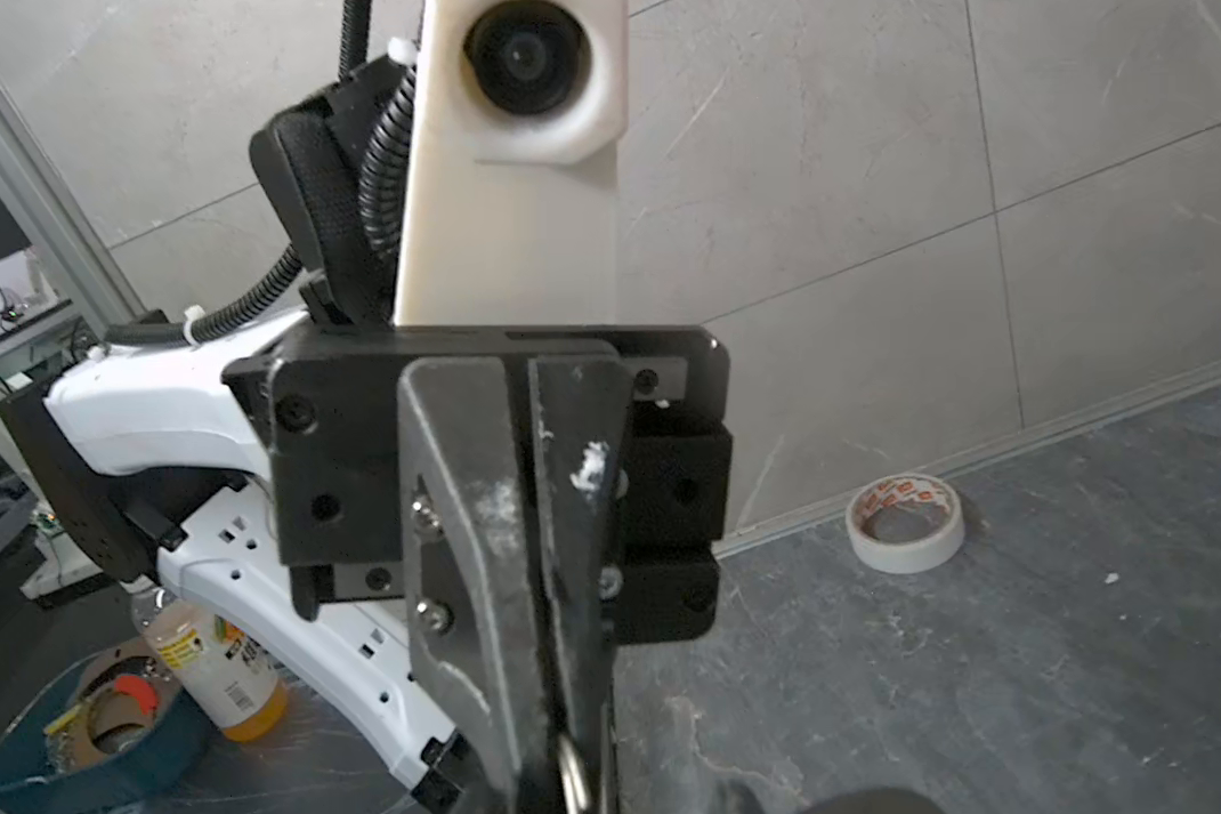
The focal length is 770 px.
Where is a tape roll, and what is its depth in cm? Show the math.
Position in the image: (904, 512)
Edges: (848, 533), (962, 515)
Span in the image = √((962 − 848)² + (533 − 515)²) = 115 px
Actual span ≈ 9.2 cm
Distance from the camera = focal length × actual span ÷ span in the image = 770 × 9.2 ÷ 115 = 61.6 cm
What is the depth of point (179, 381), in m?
0.347
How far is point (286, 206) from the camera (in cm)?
23.6
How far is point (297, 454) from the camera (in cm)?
15.8
